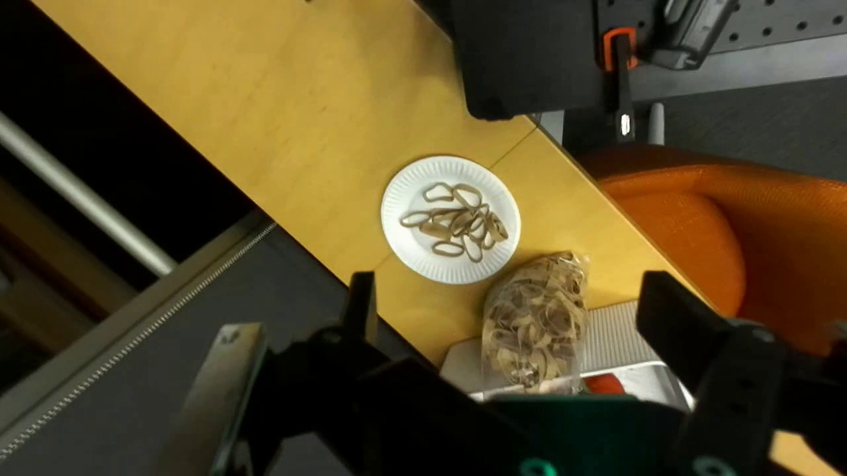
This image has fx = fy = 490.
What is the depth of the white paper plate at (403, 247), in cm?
79.2
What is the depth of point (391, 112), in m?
0.737
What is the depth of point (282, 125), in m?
0.801
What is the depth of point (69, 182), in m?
0.813
